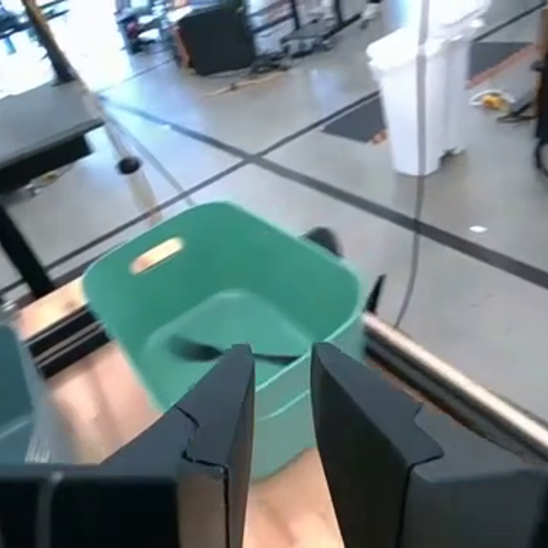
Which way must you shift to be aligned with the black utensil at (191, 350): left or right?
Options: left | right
left

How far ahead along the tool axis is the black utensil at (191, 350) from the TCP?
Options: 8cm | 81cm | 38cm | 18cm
38cm

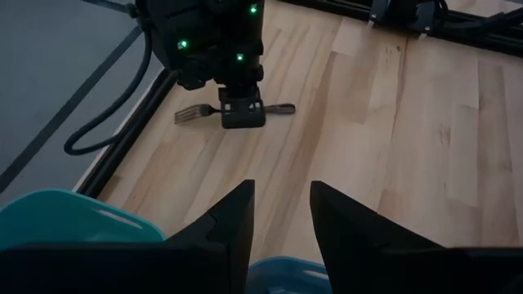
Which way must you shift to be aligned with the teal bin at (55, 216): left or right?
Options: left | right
left

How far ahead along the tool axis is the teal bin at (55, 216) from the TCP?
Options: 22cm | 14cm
14cm

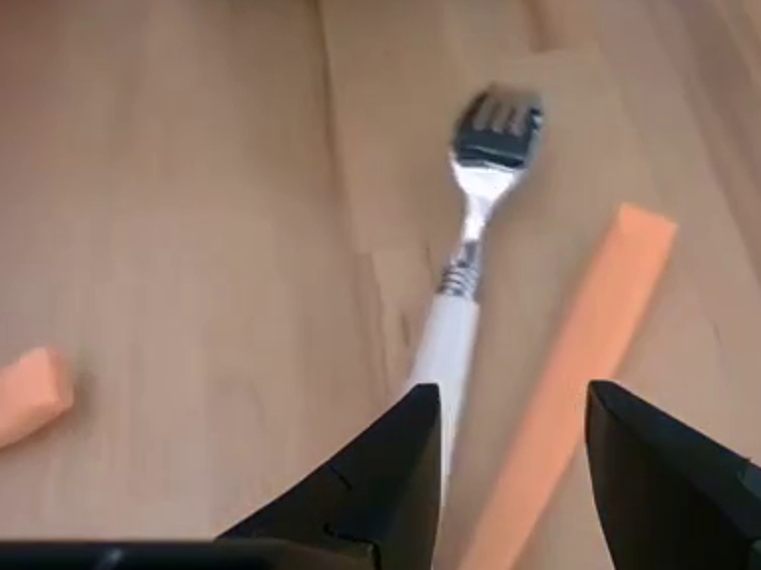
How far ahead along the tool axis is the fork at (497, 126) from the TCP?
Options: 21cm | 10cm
10cm

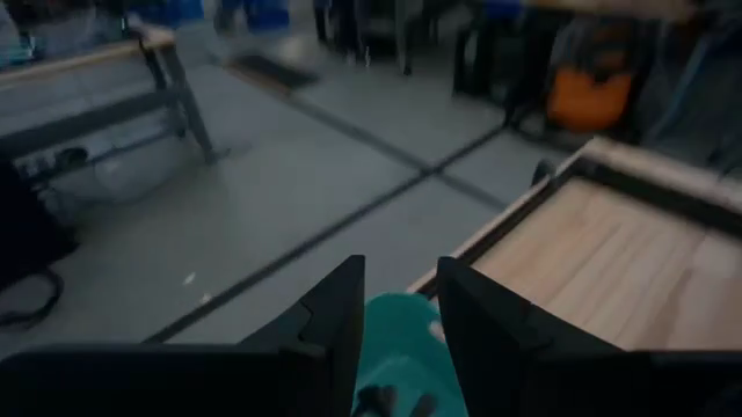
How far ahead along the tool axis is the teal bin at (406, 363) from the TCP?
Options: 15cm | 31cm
31cm

